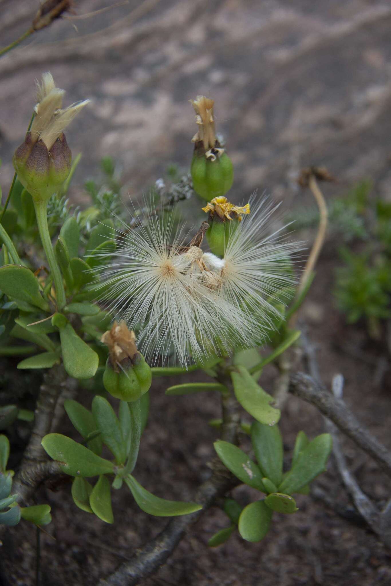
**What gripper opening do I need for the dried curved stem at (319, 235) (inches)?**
Side to side, the width of the dried curved stem at (319, 235) is about 0.1 in.

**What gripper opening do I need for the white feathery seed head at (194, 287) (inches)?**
Side to side, the width of the white feathery seed head at (194, 287) is about 2.0 in.

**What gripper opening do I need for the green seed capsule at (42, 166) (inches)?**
Side to side, the width of the green seed capsule at (42, 166) is about 0.5 in.

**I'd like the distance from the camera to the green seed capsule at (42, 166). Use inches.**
The green seed capsule at (42, 166) appears at a camera distance of 6.5 in.

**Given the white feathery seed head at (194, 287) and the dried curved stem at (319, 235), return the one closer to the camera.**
Of the dried curved stem at (319, 235) and the white feathery seed head at (194, 287), the one nearer the lens is the white feathery seed head.

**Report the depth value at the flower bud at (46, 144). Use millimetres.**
The distance between the lens and the flower bud at (46, 144) is 166 mm.

